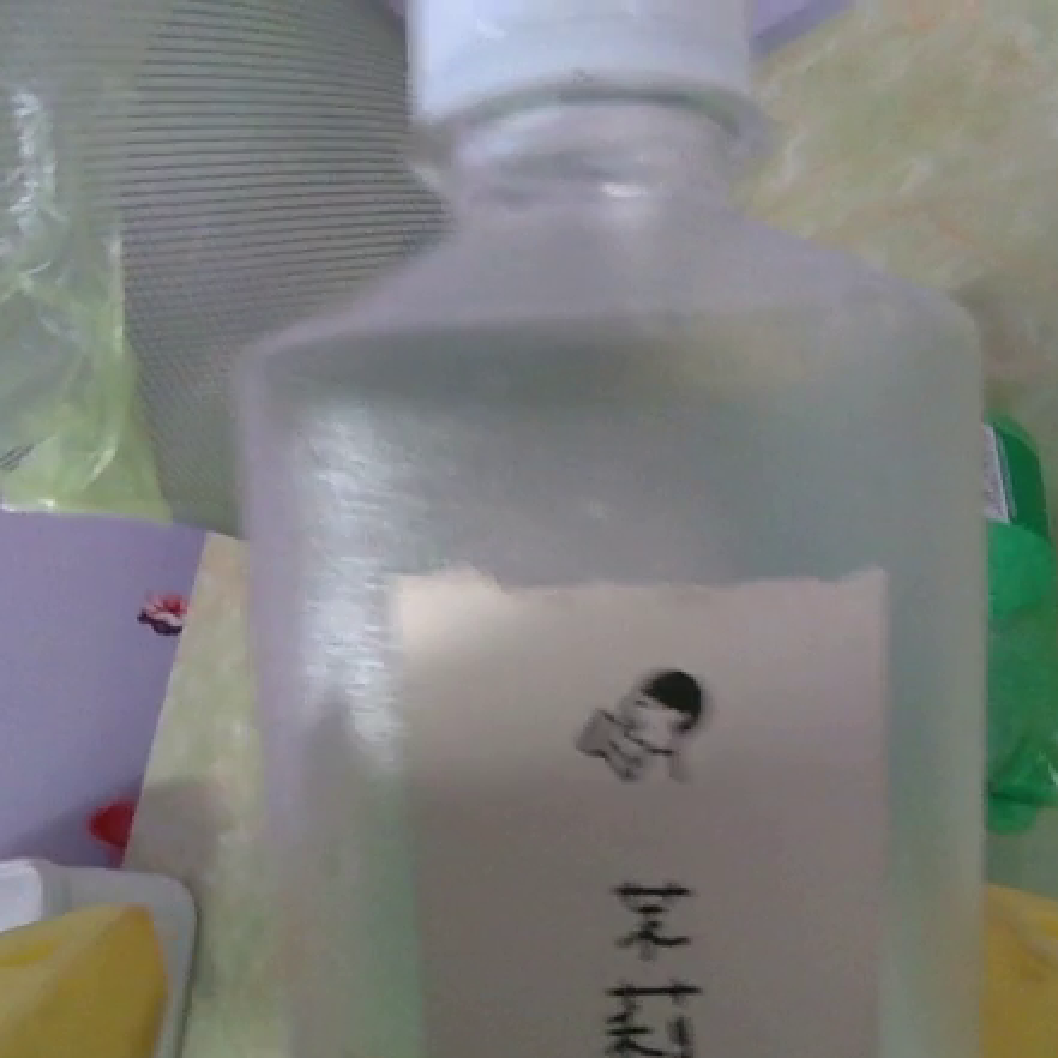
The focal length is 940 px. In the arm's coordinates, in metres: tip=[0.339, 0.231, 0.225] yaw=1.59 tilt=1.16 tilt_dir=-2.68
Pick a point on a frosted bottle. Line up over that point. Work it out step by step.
Frosted bottle: at (615, 720)
Going straight down, the gripper lands at: (542, 943)
Error right in the image ≈ 0.032 m
Error up in the image ≈ 0.007 m
Image right, in the arm's axes = (cos(yaw), sin(yaw)) = (cos(1.59), sin(1.59)) = (-0.019, 1.000)
Image up, in the arm's axes = (-sin(yaw), cos(yaw)) = (-1.000, -0.019)
Move = error right · image right + error up · image up = 0.032 · (-0.019, 1.000) + 0.007 · (-1.000, -0.019) = (-0.008, 0.032) m
Goal = tip + move = (0.339, 0.231) + (-0.008, 0.032) = (0.331, 0.263) m
Distance to move = √((-0.008)² + 0.032²) = 0.033 m
Already lined up (within 0.02 m)? 0.033 ≥ 0.02, so no
